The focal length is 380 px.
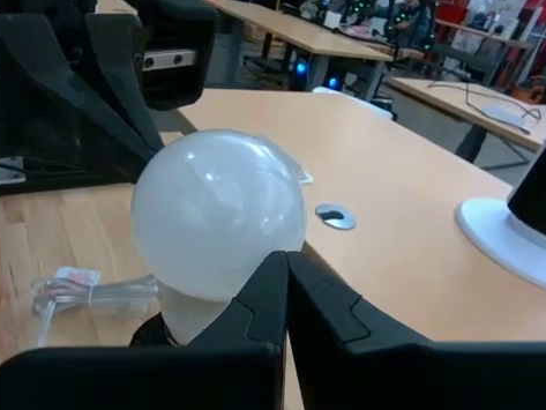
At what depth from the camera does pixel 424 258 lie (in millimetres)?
617

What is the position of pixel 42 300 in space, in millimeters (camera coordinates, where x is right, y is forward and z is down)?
(-241, 386, 100)

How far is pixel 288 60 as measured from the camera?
352.2 centimetres

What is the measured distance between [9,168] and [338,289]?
58.5cm

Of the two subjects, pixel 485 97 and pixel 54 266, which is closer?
pixel 54 266

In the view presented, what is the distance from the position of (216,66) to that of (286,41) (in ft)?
4.17

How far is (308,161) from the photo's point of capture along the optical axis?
0.82 m

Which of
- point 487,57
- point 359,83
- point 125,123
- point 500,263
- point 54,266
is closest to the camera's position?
point 125,123

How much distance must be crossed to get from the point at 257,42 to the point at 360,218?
330.4 centimetres

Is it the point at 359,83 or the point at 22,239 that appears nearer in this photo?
the point at 22,239

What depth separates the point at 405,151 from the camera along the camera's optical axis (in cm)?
102.1

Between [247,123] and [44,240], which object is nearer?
[44,240]

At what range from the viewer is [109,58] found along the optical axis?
172 mm

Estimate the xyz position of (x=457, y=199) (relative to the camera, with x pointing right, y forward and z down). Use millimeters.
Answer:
(402, 844, -13)

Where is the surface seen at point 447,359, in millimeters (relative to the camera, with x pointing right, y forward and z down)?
(17, 38, 15)

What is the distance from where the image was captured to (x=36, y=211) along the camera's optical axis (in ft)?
1.62

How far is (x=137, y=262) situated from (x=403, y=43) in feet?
9.94

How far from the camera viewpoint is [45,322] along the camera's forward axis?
368mm

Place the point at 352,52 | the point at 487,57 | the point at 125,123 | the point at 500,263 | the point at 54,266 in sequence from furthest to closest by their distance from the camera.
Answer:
the point at 487,57
the point at 352,52
the point at 500,263
the point at 54,266
the point at 125,123

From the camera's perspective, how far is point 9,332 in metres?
0.35

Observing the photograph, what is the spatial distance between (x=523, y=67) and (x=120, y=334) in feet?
15.23

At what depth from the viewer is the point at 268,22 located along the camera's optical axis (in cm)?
262.0

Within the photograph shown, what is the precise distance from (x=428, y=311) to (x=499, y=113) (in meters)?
1.18
